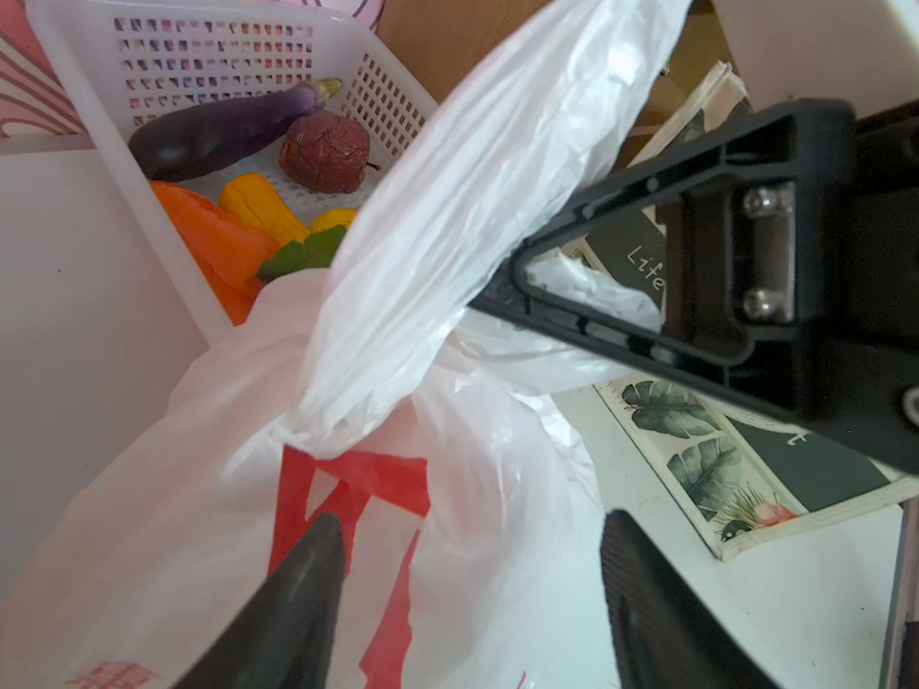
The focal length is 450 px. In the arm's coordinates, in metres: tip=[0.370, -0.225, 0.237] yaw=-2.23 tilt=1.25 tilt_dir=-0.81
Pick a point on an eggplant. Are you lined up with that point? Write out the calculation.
Eggplant: at (197, 140)
Where the gripper would land, going straight down: (301, 667)
Error right in the image: about -0.162 m
Error up in the image: about 0.302 m
Image right, in the arm's axes = (cos(yaw), sin(yaw)) = (cos(-2.23), sin(-2.23)) = (-0.612, -0.790)
Image up, in the arm's axes = (-sin(yaw), cos(yaw)) = (0.790, -0.612)
Move = error right * image right + error up * image up = -0.162 * (-0.612, -0.790) + 0.302 * (0.790, -0.612) = (0.338, -0.057) m
Goal = tip + move = (0.370, -0.225) + (0.338, -0.057) = (0.708, -0.282) m
Length of the move = sqrt(0.338^2 + (-0.057)^2) = 0.343 m
Lined up (within 0.02 m)? 0.343 >= 0.02, so no
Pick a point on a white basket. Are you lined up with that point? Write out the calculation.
White basket: at (148, 52)
Where the gripper would land, going straight down: (301, 667)
Error right in the image: about -0.215 m
Error up in the image: about 0.348 m
Image right, in the arm's axes = (cos(yaw), sin(yaw)) = (cos(-2.23), sin(-2.23)) = (-0.612, -0.790)
Image up, in the arm's axes = (-sin(yaw), cos(yaw)) = (0.790, -0.612)
Move = error right * image right + error up * image up = -0.215 * (-0.612, -0.790) + 0.348 * (0.790, -0.612) = (0.406, -0.043) m
Goal = tip + move = (0.370, -0.225) + (0.406, -0.043) = (0.776, -0.268) m
Length of the move = sqrt(0.406^2 + (-0.043)^2) = 0.408 m
Lined up (within 0.02 m)? 0.408 >= 0.02, so no
